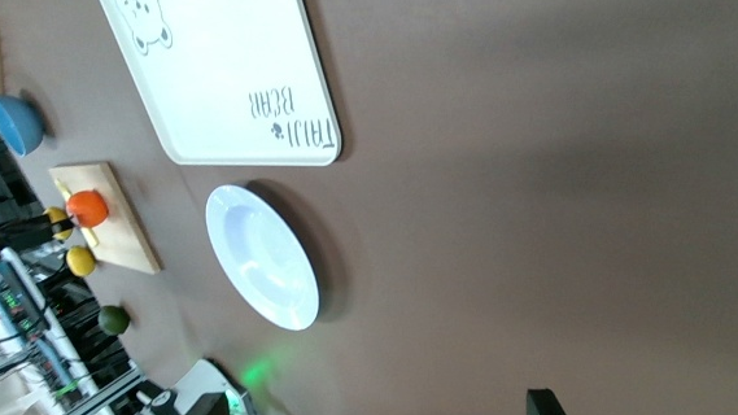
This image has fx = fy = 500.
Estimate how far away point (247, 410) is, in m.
1.046
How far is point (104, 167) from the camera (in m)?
0.941
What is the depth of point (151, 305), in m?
1.173
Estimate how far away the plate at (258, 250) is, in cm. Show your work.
True size ≈ 21.5 cm
Edge pixels: (213, 192), (311, 323)
Size in the image = √((311 − 213)² + (323 − 192)²) = 164 px
Depth = focal length × true size ÷ size in the image = 500 × 21.5 ÷ 164 = 65.5 cm
